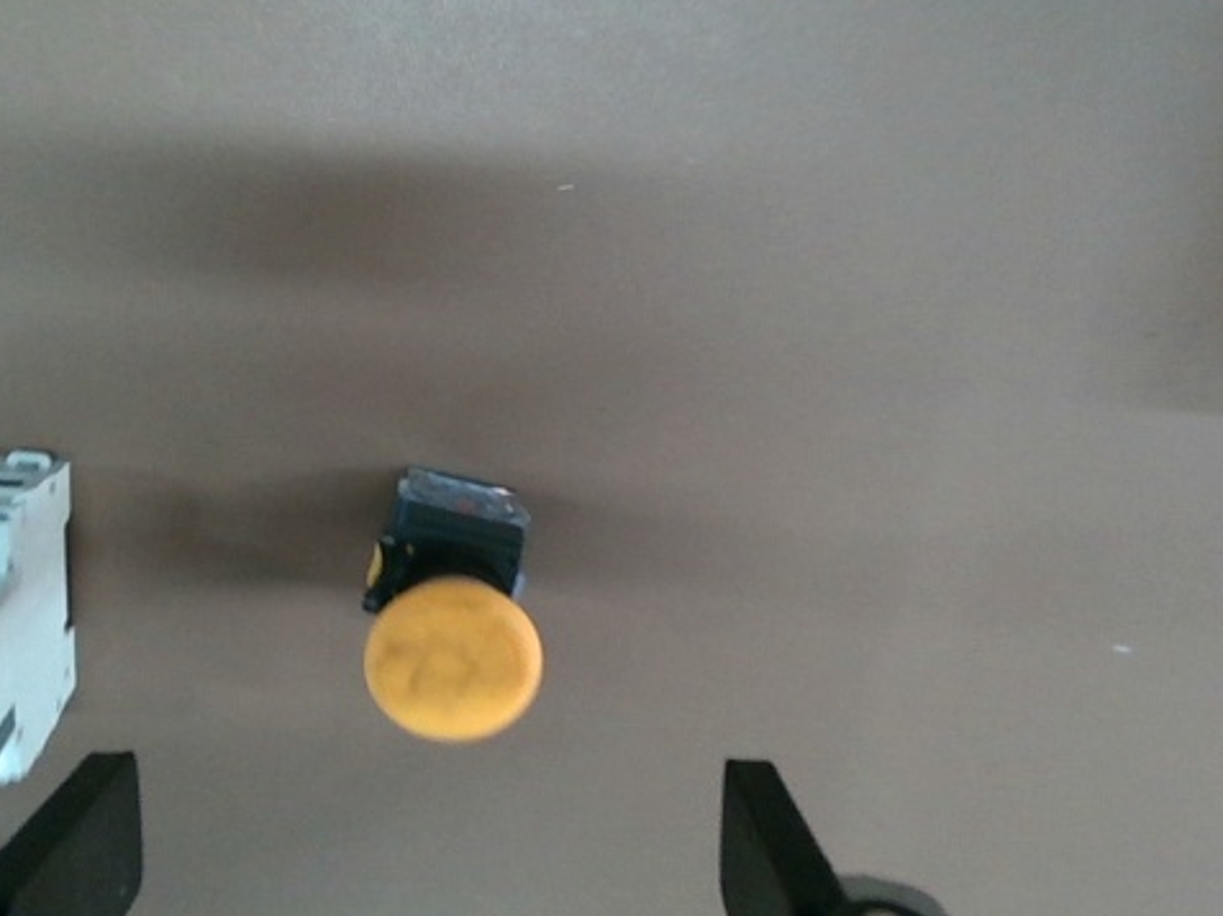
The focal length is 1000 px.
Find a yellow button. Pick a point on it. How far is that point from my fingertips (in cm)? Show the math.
Where the fingertips would meet: pixel (441, 786), depth ~ 16.4 cm
Yellow button: pixel (452, 658), depth ~ 21.6 cm
Forward = object depth - fingertip depth = 21.6 - 16.4 = 5.2 cm
Right of the fingertips ~ -0.1 cm
Down from the fingertips ~ -0.9 cm
Distance = sqrt(forward**2 + right**2 + down**2) = sqrt(5.2**2 + (-0.1)**2 + (-0.9)**2) = 5.3 cm
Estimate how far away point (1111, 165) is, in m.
0.269
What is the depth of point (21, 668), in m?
0.252
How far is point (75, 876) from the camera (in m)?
0.127
